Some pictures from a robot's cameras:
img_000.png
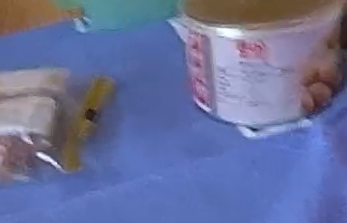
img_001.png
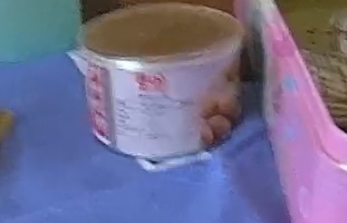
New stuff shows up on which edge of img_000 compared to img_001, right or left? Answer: left
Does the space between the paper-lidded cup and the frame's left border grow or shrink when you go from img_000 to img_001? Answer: shrink
